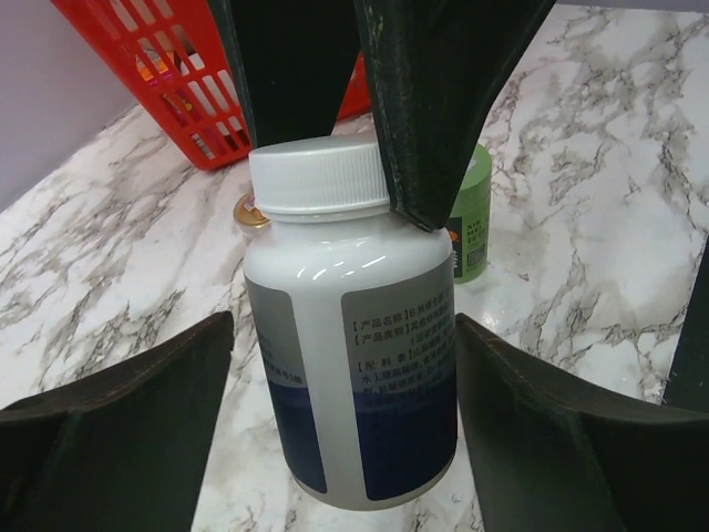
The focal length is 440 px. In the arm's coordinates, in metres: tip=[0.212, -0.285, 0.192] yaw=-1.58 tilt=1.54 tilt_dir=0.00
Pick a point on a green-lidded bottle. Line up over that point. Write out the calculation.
Green-lidded bottle: at (469, 222)
Where the gripper would land: (338, 325)
Offset right in the picture ≈ 0.063 m
Offset up in the picture ≈ 0.128 m
Picture right, in the arm's axes = (cos(yaw), sin(yaw)) = (cos(-1.58), sin(-1.58)) = (-0.009, -1.000)
Picture up, in the arm's axes = (-sin(yaw), cos(yaw)) = (1.000, -0.009)
Move = offset right · picture right + offset up · picture up = 0.063 · (-0.009, -1.000) + 0.128 · (1.000, -0.009) = (0.127, -0.064) m
New position = tip + move = (0.212, -0.285) + (0.127, -0.064) = (0.339, -0.349) m
Distance to move = √(0.127² + (-0.064)²) = 0.142 m
Lined up before the move (within 0.02 m)? 0.142 ≥ 0.02, so no
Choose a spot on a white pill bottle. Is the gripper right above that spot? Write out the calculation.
White pill bottle: at (350, 285)
Where the gripper would land: (338, 325)
Offset right in the picture ≈ 0.018 m
Offset up in the picture ≈ -0.027 m (measured parallel to the ground, though from here the point appears above the landing spot)
Picture right, in the arm's axes = (cos(yaw), sin(yaw)) = (cos(-1.58), sin(-1.58)) = (-0.009, -1.000)
Picture up, in the arm's axes = (-sin(yaw), cos(yaw)) = (1.000, -0.009)
Move = offset right · picture right + offset up · picture up = 0.018 · (-0.009, -1.000) + (-0.027) · (1.000, -0.009) = (-0.027, -0.018) m
New position = tip + move = (0.212, -0.285) + (-0.027, -0.018) = (0.185, -0.303) m
Distance to move = √((-0.027)² + (-0.018)²) = 0.032 m
Lined up (within 0.02 m)? 0.032 ≥ 0.02, so no
